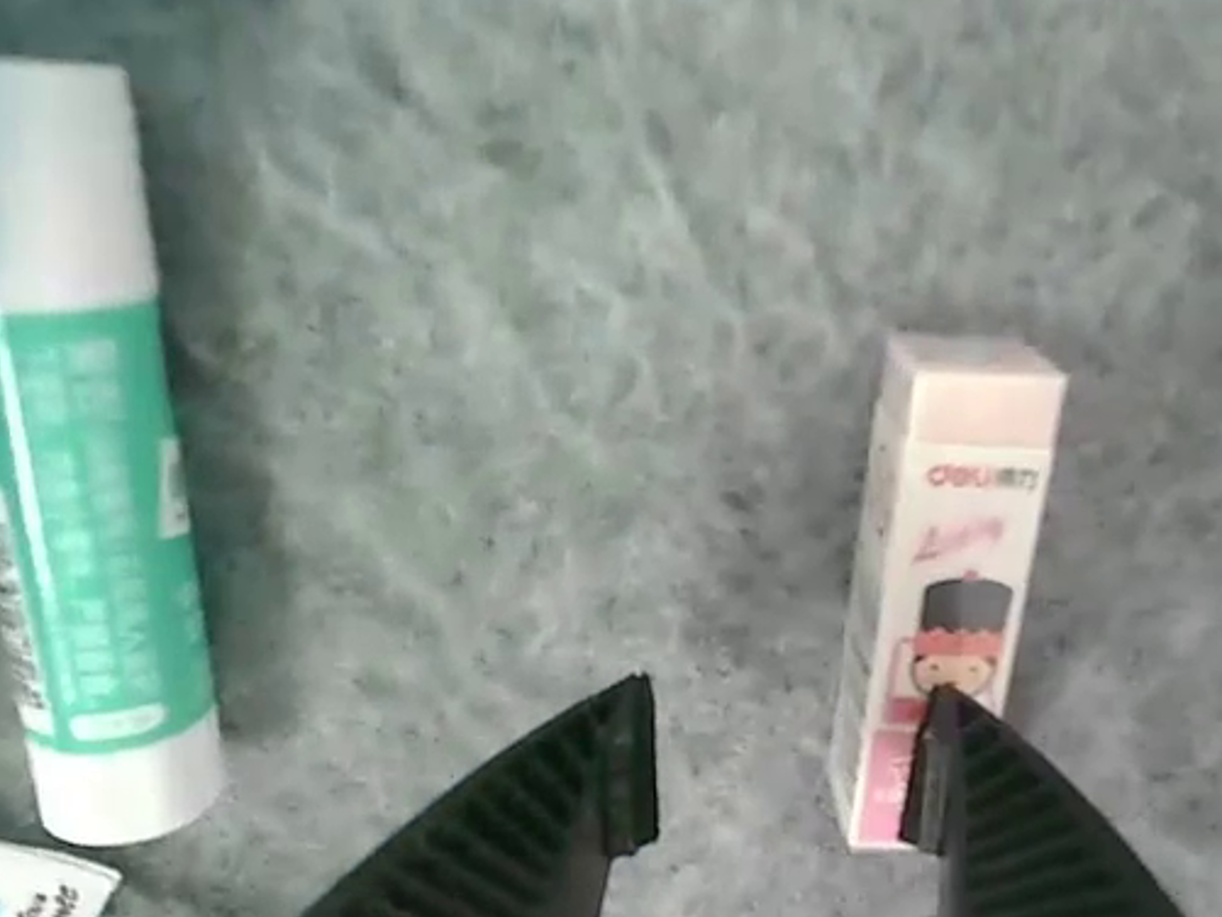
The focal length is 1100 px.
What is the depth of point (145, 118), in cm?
11.4
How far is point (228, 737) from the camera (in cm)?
14.0
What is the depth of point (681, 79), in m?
0.114
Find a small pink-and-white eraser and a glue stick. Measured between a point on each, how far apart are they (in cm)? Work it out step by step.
Small pink-and-white eraser: at (952, 569), depth ≈ 11.8 cm
Glue stick: at (81, 445), depth ≈ 11.0 cm
Offset in the image plane ≈ 9.0 cm
Depth offset = 11.8 − 11.0 = 0.8 cm
Total distance = √(offset in the image plane² + depth offset²) = √(9.0² + 0.8²) = 9.0 cm
